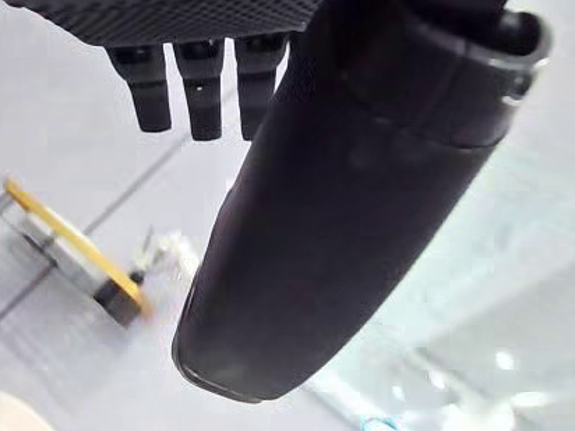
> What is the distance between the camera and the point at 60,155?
Around 0.718 meters.
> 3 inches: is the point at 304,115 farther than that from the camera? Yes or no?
No.
